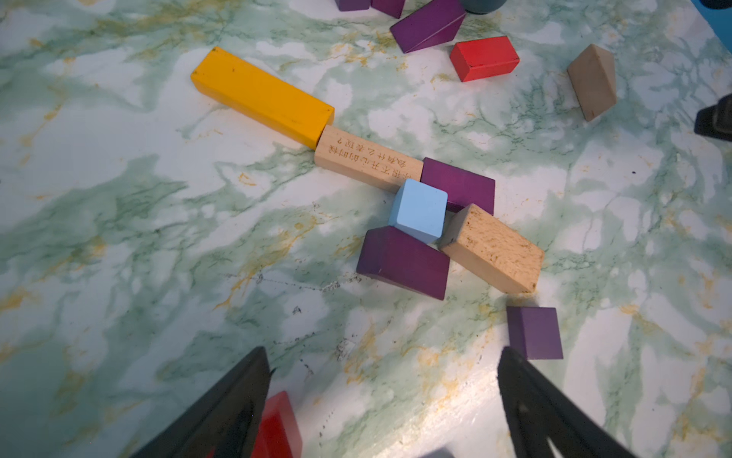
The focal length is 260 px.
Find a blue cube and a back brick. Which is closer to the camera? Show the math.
Blue cube: at (418, 210), depth ≈ 16.2 cm
Back brick: at (459, 184), depth ≈ 19.3 cm
Comparison: 16.2 < 19.3
Closer to the camera: blue cube
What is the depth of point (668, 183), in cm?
26.4
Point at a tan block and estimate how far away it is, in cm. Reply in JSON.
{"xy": [493, 247], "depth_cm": 16.7}
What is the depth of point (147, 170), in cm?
16.1
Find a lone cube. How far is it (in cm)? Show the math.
Location: (535, 333)
Edges: (508, 333), (558, 332)
Size in the image = sqrt((558 - 508)^2 + (333 - 332)^2) = 50 px
True size ≈ 3.3 cm
Distance from the camera = focal length * true size / size in the image = 260 * 3.3 / 50 = 17.2 cm
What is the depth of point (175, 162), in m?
0.17
